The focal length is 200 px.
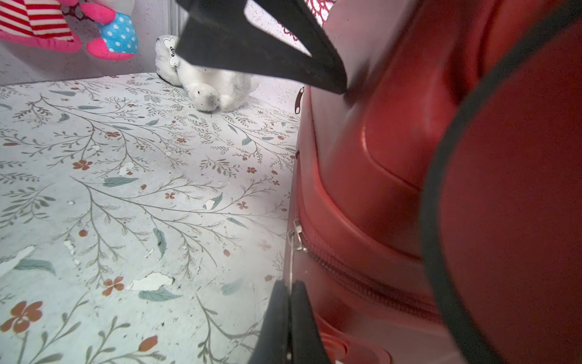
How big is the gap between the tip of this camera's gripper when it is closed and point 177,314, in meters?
0.129

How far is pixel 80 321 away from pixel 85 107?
14.09 inches

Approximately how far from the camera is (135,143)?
317 millimetres

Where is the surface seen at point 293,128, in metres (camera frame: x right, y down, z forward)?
(0.014, -0.121, 0.537)

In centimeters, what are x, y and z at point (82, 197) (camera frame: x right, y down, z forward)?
(-22.6, 2.0, 22.3)

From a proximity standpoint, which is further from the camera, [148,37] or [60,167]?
[148,37]

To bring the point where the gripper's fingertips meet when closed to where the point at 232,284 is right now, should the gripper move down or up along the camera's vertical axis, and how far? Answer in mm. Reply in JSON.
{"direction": "down", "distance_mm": 45}

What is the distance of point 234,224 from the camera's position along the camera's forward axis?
0.252 m

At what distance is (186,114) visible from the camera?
0.433 metres

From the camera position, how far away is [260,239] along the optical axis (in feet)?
0.810

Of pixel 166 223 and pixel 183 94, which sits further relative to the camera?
pixel 183 94

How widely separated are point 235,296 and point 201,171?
184 mm

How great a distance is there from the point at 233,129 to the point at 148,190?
21.9cm

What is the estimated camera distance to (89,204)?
0.720ft

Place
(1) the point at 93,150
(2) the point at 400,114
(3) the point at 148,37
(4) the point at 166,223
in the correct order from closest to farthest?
(2) the point at 400,114
(4) the point at 166,223
(1) the point at 93,150
(3) the point at 148,37

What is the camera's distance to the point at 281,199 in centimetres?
31.3

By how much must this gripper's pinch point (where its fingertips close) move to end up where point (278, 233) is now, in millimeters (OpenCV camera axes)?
(-13, 15, 167)

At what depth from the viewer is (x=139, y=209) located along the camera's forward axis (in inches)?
9.12

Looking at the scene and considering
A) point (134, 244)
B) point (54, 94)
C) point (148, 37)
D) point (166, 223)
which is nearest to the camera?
point (134, 244)

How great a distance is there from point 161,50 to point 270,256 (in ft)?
1.657

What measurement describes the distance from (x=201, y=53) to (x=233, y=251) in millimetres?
193

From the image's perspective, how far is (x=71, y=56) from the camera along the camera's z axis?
431 millimetres

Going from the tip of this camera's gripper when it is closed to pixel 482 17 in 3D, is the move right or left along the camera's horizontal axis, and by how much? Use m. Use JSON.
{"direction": "right", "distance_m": 0.050}

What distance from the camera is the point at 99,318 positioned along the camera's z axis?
0.153m

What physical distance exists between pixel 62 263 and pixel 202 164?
7.16 inches

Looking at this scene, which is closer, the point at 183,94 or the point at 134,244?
the point at 134,244

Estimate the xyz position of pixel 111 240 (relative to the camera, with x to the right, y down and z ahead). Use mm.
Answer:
(-172, 56, 198)
